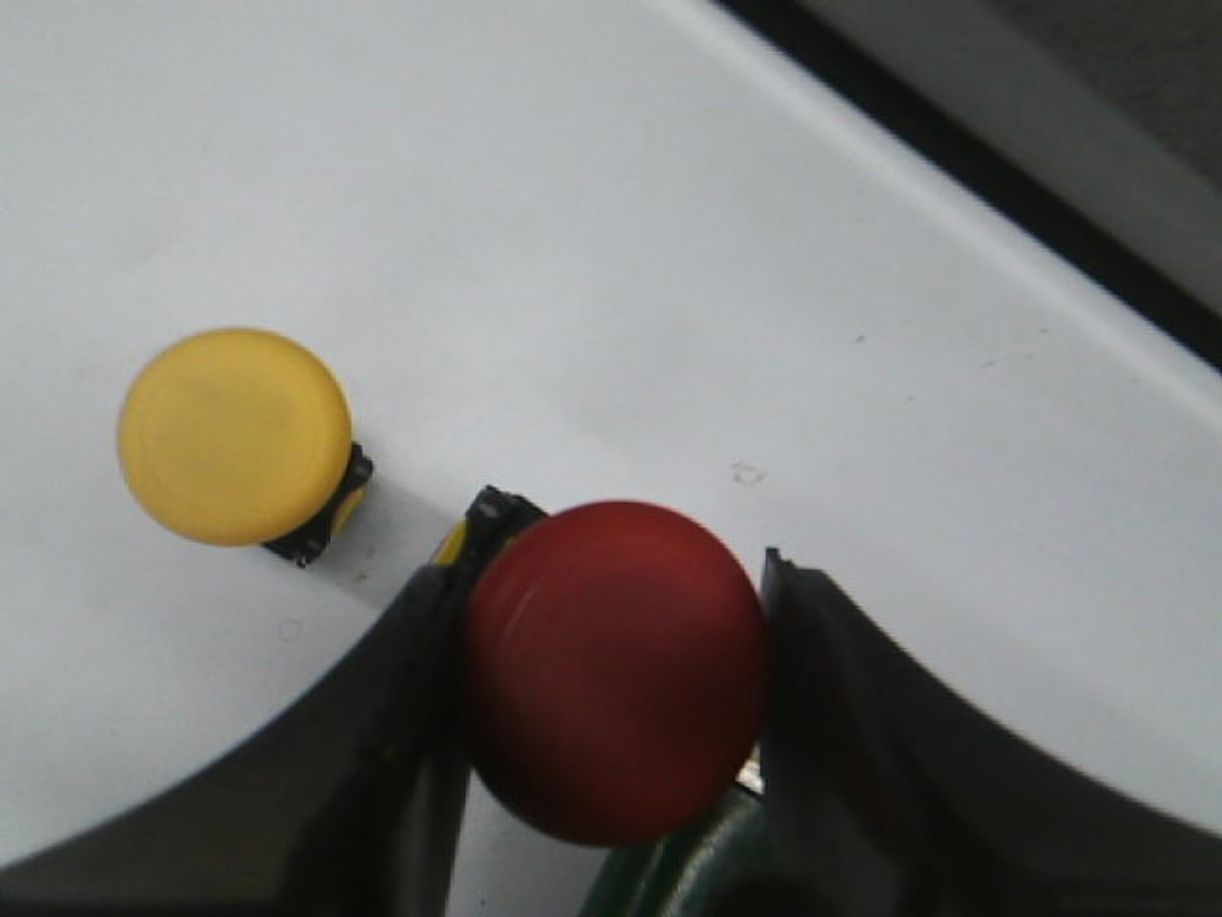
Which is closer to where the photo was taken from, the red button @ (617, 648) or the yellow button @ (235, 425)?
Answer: Should be the red button.
